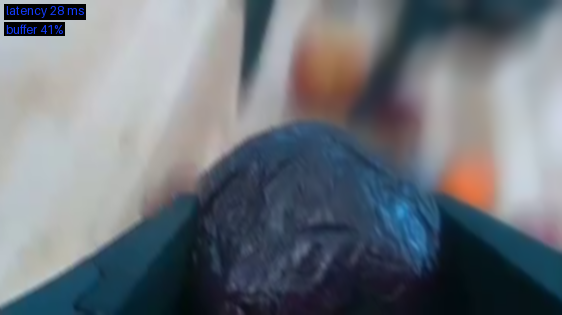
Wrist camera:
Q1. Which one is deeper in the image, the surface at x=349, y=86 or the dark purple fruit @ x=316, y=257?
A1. It's the surface at x=349, y=86.

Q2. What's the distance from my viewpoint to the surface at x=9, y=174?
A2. Maybe 0.351 m.

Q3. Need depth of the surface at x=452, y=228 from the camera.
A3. Estimated at 0.091 m.

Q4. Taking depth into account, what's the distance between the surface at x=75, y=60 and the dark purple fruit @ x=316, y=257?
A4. It comes to 0.399 m.

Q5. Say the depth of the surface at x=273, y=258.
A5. Its depth is about 0.081 m.

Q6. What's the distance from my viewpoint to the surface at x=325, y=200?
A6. That's 0.085 m.

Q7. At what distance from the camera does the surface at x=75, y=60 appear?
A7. It's roughly 0.421 m from the lens.

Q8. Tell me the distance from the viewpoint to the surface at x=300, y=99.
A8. 0.410 m from the camera.

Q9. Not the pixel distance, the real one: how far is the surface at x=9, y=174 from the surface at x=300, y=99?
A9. Somewhere around 0.224 m.

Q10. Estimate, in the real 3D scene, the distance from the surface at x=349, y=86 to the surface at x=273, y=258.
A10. roughly 0.310 m

